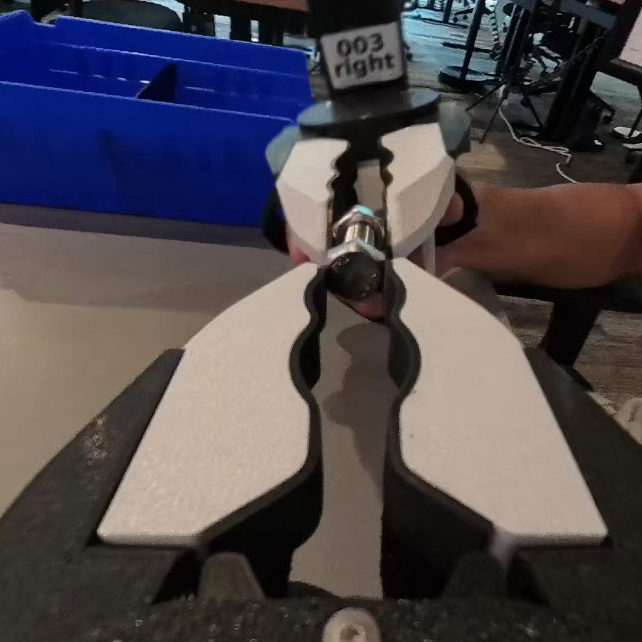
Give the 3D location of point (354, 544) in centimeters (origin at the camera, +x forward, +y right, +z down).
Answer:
(23.0, 1.7, 10.4)

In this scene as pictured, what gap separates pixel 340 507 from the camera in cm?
24.2

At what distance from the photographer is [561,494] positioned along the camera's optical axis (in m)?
0.066

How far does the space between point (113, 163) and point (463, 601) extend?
0.404 m

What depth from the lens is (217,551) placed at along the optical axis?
6.5 cm

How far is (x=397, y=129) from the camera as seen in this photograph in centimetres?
21.4

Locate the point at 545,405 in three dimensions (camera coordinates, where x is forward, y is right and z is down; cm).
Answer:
(7.9, 3.8, 1.4)

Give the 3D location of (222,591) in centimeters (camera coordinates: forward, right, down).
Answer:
(5.9, -1.1, 3.1)

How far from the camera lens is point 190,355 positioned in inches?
3.76

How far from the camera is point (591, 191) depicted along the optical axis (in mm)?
407

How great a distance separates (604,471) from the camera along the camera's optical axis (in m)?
0.068

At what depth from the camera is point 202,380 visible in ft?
0.293

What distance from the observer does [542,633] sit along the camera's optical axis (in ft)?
0.161
